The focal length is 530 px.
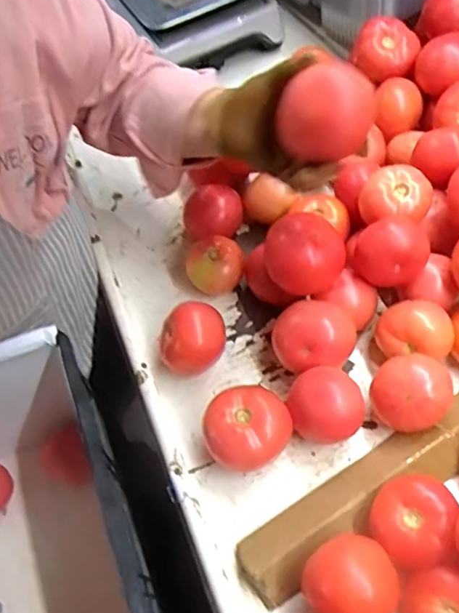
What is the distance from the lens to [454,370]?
621 mm

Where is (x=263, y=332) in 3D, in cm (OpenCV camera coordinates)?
(4.2, 3.5, 66.0)

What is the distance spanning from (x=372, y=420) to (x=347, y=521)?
4.93 inches

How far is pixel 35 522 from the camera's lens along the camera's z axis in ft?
2.485

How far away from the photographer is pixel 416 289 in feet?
2.037

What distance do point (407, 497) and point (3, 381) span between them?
494 mm

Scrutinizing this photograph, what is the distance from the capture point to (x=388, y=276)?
59.9 centimetres

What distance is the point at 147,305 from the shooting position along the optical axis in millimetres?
692

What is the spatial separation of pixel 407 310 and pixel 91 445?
1.229ft

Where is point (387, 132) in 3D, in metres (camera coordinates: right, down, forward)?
(0.219, -0.235, 0.772)

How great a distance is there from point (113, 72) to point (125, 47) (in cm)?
2.9

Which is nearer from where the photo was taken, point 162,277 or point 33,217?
point 33,217

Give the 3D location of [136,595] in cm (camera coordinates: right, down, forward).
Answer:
(-8.7, 27.3, 47.1)

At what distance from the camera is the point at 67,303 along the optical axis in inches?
26.18

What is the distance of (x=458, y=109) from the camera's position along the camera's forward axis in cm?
69.1

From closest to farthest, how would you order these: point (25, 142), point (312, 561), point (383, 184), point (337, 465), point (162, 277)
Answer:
point (312, 561) < point (25, 142) < point (337, 465) < point (383, 184) < point (162, 277)

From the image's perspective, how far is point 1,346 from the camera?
624 millimetres

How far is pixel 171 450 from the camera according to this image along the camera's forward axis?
563 mm

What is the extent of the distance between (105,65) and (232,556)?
1.694 feet

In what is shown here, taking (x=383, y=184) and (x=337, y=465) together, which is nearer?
(x=337, y=465)

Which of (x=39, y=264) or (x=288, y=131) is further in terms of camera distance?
(x=39, y=264)

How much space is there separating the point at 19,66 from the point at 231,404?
0.364 metres

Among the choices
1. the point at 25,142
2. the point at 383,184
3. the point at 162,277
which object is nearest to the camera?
the point at 25,142
